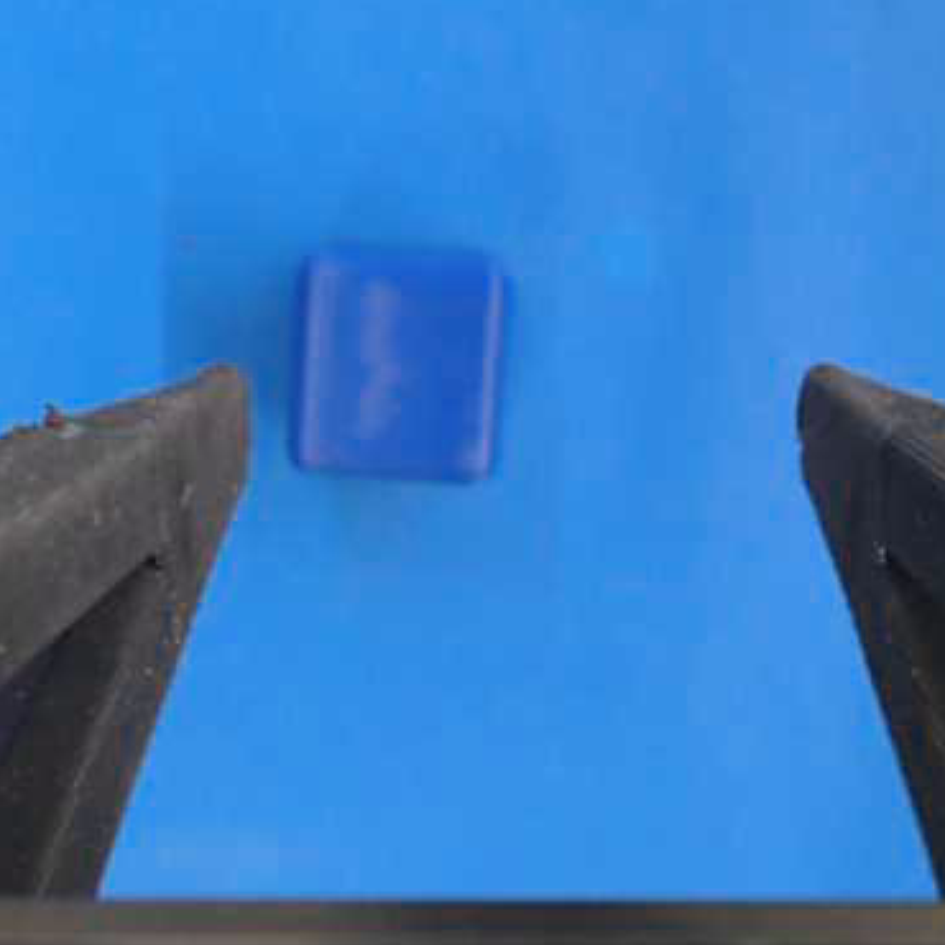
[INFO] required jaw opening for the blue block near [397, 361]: 4 centimetres
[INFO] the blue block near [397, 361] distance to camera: 30 centimetres
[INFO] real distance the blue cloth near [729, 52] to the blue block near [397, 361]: 10 centimetres
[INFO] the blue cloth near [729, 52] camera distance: 33 centimetres
